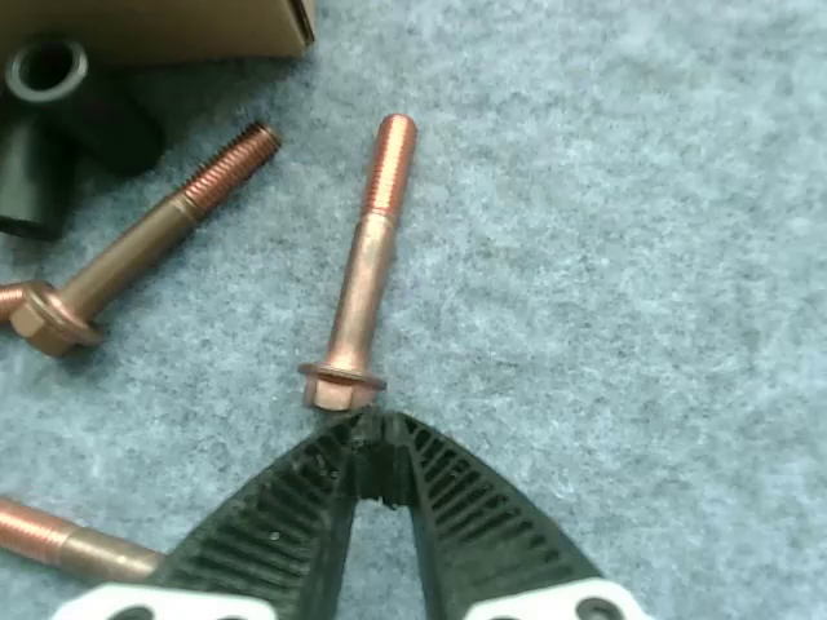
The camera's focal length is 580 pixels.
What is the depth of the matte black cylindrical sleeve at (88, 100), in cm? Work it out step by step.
Real size: about 1.6 cm
Edge pixels: (65, 132), (109, 75)
Size in the image = sqrt((109 - 65)^2 + (132 - 75)^2) = 72 px
Depth = focal length * real size / size in the image = 580 * 1.6 / 72 = 12.9 cm
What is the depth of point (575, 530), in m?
0.132
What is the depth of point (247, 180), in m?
0.149
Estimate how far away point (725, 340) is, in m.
0.138
